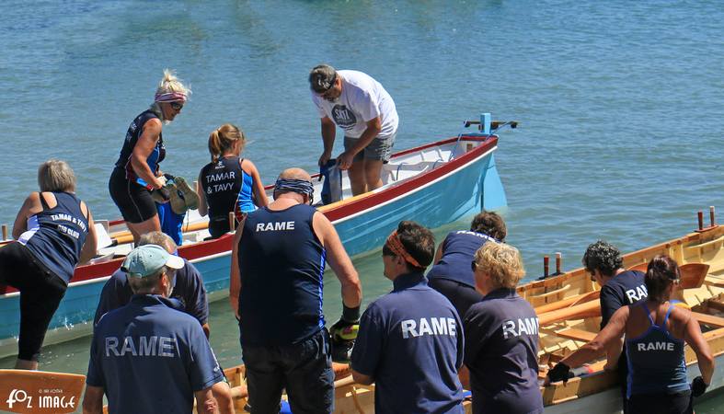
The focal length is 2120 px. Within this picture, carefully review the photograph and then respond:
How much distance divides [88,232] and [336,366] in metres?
3.34

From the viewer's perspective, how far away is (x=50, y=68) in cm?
5962

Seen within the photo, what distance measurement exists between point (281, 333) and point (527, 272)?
49.0 feet

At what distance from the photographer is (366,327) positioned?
34.2 feet

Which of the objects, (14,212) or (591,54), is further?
(591,54)

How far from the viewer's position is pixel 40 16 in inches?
3076

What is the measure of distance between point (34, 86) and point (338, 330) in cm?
4391

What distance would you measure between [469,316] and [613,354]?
3.14m

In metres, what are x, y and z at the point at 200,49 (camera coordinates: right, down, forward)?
(-5.05, -4.92, 66.12)

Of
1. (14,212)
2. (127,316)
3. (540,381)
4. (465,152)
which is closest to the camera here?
(127,316)

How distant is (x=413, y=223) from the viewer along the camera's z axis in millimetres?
11281

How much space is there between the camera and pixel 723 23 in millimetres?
64312

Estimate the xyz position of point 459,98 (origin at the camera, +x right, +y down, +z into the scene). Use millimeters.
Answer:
(2293, -2542, 49844)

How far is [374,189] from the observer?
2477cm

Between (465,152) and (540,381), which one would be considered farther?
(465,152)

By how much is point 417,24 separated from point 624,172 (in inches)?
1466

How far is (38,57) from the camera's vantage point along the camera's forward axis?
2468 inches

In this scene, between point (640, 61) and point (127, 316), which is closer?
point (127, 316)

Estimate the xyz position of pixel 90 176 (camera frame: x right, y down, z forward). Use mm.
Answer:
(-4902, -557, 38281)

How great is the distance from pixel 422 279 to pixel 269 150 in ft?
101

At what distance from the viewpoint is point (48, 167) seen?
1562cm

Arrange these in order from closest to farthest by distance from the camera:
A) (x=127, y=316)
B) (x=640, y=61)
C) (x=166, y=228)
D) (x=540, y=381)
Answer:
(x=127, y=316)
(x=540, y=381)
(x=166, y=228)
(x=640, y=61)

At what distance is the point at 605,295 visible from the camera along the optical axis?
45.2 ft
